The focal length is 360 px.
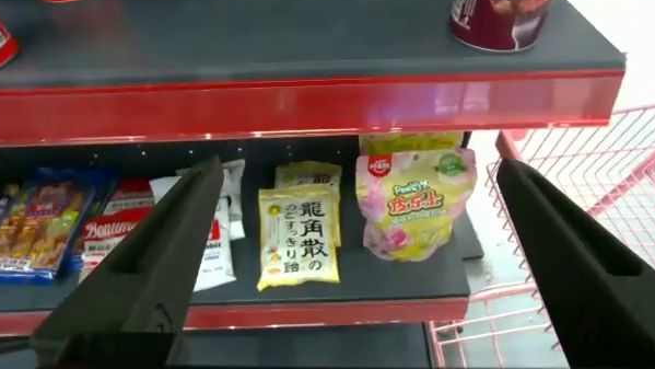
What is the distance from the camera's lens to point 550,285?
0.308 feet

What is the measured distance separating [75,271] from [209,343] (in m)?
0.432

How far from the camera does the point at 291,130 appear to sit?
296mm

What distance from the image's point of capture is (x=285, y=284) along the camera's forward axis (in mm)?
610

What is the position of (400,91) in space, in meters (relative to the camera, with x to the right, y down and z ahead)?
(0.060, -0.075, 0.285)

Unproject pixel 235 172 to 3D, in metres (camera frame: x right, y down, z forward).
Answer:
(-0.180, -0.024, 0.710)

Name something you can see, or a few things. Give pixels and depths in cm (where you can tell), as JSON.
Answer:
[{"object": "pink wire cart", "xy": [628, 158]}, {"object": "maroon can", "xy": [502, 10], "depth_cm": 27.5}]

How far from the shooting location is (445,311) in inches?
25.00

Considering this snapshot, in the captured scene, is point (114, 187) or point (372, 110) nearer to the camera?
point (372, 110)

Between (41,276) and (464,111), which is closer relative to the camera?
(464,111)

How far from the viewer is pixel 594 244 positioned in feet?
0.280

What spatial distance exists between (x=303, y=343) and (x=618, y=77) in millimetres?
891

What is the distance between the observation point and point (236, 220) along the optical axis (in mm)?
672

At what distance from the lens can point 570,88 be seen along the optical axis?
294mm

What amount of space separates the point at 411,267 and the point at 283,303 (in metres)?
0.239

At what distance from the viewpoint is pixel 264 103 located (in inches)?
11.18

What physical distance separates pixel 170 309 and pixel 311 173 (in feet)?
2.143
